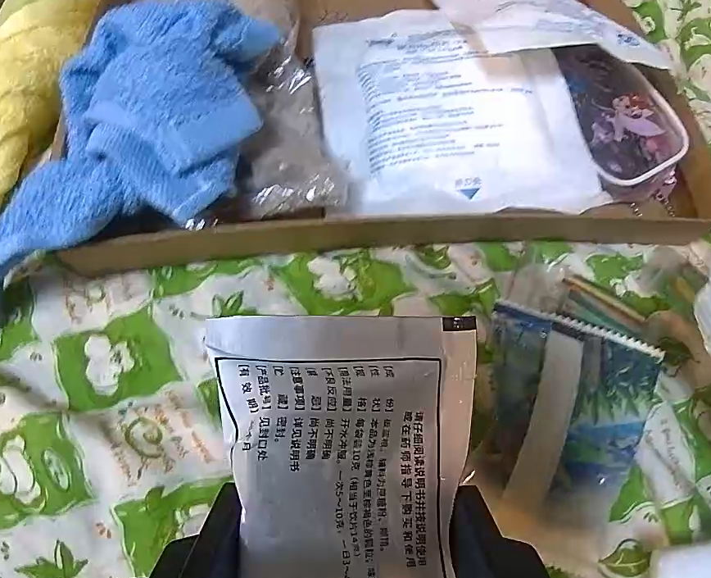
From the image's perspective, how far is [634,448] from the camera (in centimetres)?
15.9

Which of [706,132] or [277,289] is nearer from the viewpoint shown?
[277,289]

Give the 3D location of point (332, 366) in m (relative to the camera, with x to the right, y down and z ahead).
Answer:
(-0.005, 0.017, 0.109)

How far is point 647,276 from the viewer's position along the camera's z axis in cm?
21.2

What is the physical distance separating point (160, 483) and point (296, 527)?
0.076 metres

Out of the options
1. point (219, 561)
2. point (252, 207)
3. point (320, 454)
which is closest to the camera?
point (219, 561)

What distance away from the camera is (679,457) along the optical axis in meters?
0.172

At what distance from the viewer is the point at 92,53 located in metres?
0.179

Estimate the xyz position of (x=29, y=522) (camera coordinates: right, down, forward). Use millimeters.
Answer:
(-112, 74, 132)

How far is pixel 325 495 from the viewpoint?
10.3cm

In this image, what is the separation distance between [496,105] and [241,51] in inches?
4.31

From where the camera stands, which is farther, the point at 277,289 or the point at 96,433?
the point at 277,289

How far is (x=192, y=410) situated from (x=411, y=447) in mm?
92

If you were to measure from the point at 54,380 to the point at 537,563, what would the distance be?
17.3 centimetres

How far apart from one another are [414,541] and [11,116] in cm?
24.7

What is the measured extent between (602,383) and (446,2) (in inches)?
8.26

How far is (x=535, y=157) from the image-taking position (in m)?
0.200

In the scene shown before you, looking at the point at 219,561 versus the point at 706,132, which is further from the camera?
the point at 706,132

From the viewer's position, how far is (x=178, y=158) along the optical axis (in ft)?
0.505

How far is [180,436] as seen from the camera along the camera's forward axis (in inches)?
6.37

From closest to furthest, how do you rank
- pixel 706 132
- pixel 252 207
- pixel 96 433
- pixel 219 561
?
1. pixel 219 561
2. pixel 96 433
3. pixel 252 207
4. pixel 706 132

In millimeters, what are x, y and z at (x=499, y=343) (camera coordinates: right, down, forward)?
(52, 19, 177)

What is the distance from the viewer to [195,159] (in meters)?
0.157
